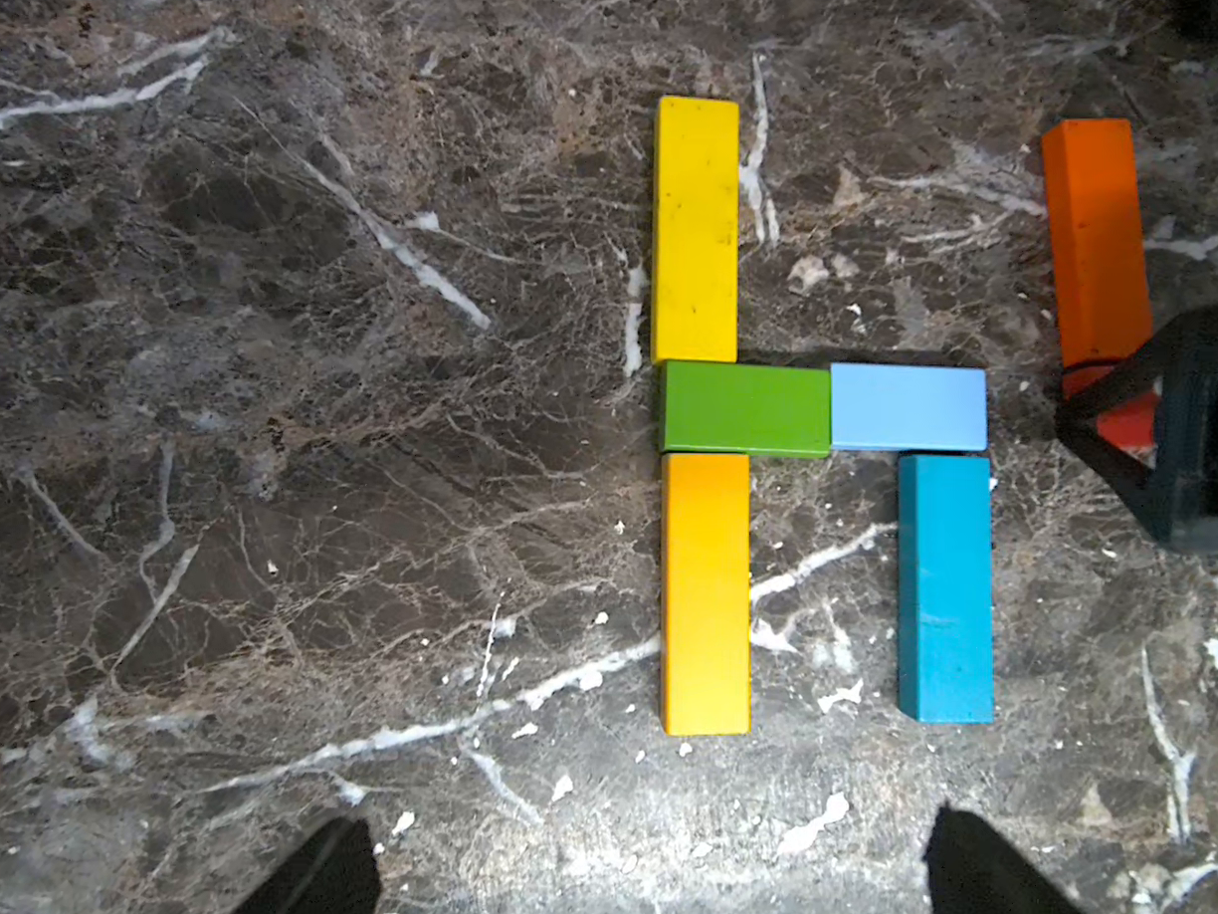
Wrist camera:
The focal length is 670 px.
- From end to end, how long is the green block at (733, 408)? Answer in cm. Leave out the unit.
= 6.0
